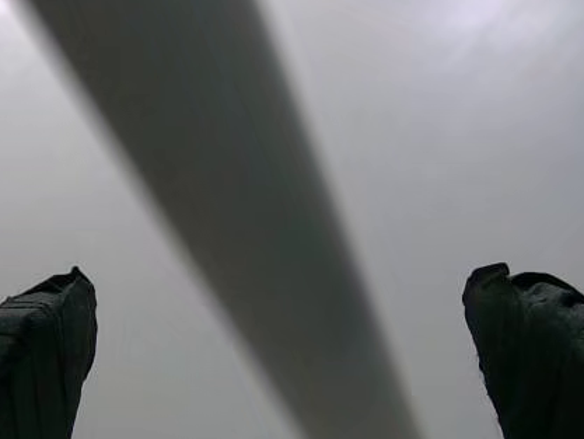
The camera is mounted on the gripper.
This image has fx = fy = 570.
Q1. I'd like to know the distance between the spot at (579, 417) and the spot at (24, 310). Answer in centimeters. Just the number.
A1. 7.8

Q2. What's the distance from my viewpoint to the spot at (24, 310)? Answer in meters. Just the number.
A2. 0.081

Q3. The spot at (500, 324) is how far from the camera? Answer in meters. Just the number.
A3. 0.096

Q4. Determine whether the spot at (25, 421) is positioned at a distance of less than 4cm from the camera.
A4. no

